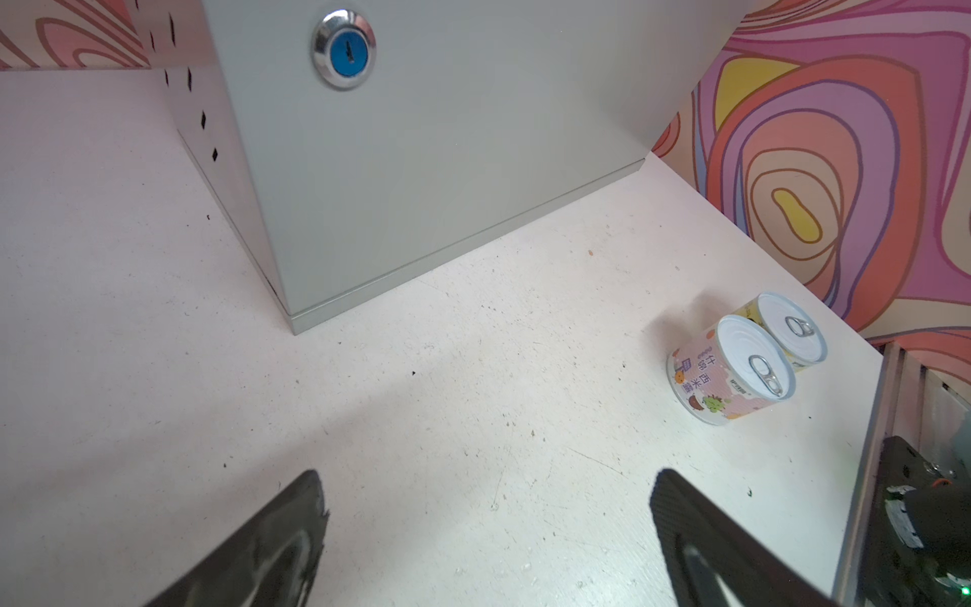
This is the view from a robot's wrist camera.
Q: What's the approach-axis offset to the pink can from the fingertips (millimetres)? Return JSON.
A: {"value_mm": 156}
Q: 300 millimetres forward along the gripper axis — would that still leave it short of the silver pull-tab lid at (763, 370)? Return JSON.
A: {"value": false}
Q: In which direction and by how much should the end effector translate sideways to align with the pink can (millimetres)? Return JSON. Positive means right.
A: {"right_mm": 198}
Q: Checking alignment with the silver pull-tab lid at (763, 370): does the arm go left or right? Return JSON.
A: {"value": "right"}
